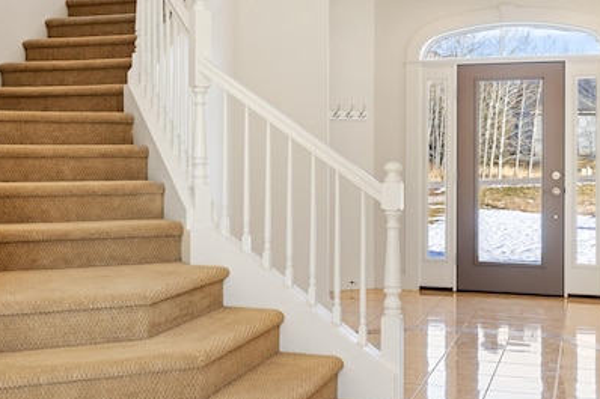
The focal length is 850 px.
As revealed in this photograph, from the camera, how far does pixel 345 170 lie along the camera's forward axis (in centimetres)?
384

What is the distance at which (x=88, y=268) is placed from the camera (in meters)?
3.76

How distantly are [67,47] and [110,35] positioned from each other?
0.33 metres

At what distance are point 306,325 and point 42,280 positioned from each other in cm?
118

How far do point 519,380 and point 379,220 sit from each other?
10.7 feet

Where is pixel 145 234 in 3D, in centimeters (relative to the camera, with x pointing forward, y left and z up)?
(394, 72, -16)

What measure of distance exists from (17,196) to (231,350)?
1325 millimetres

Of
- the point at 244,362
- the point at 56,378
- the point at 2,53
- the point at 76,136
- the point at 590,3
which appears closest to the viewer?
the point at 56,378

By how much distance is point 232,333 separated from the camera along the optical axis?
3410 mm

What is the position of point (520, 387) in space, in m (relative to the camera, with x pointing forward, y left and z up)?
(4.80, -1.20, -1.03)

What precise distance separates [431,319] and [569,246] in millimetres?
1816

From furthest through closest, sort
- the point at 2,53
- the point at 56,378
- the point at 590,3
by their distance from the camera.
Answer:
the point at 590,3 > the point at 2,53 > the point at 56,378

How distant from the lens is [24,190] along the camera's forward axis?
3885 mm

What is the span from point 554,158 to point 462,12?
5.09 feet

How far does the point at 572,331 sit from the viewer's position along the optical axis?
20.5ft

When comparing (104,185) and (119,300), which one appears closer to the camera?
(119,300)

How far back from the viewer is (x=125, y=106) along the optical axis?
4.79 metres

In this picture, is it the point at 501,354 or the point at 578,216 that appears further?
the point at 578,216

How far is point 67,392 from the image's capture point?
9.58 feet

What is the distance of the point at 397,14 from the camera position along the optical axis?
313 inches

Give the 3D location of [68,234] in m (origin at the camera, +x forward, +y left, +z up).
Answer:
(3.71, 1.01, -0.15)

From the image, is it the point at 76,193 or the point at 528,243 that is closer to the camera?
the point at 76,193

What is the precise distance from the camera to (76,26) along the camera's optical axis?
5918 millimetres
